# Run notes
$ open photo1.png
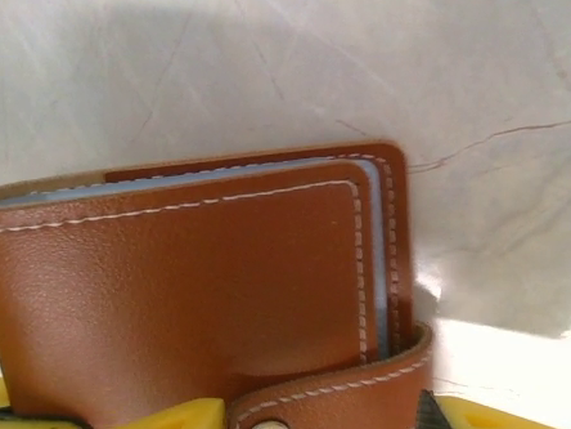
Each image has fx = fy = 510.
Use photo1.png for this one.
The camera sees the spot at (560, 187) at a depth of 9.0 cm.
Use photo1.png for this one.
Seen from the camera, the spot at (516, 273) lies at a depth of 9.8 cm.
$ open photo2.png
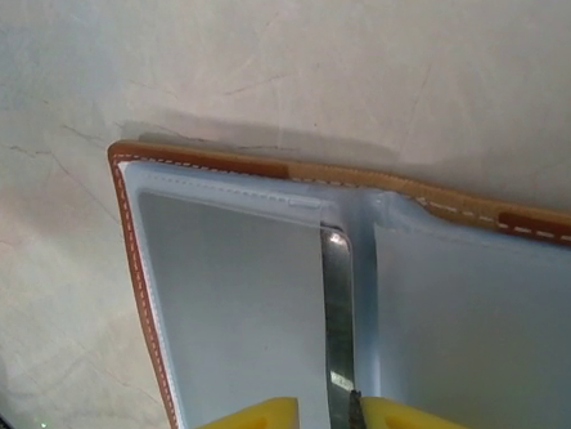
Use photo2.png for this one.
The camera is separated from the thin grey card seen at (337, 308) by 9.1 cm.
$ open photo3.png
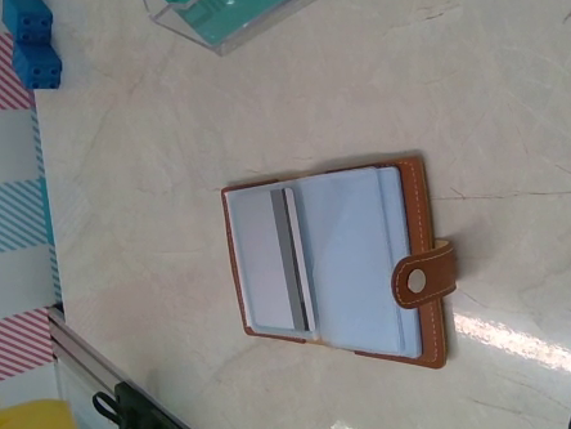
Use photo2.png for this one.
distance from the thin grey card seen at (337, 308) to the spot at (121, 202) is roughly 6.4 cm
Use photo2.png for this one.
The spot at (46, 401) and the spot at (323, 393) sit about 22.7 cm from each other.
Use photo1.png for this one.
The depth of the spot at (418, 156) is 9.8 cm.
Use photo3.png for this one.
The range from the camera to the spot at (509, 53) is 19.8 cm.
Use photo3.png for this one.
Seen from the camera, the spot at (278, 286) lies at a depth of 31.2 cm.
